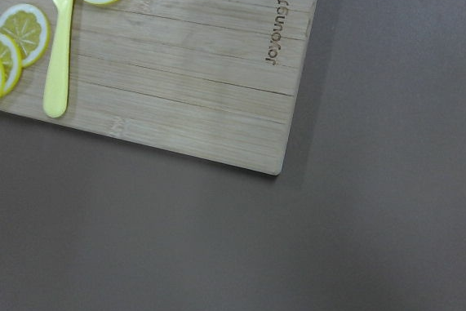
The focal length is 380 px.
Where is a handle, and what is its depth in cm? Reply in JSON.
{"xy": [57, 82], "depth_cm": 33.0}
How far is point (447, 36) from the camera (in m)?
0.291
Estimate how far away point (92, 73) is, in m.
0.331
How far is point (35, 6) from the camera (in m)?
0.343
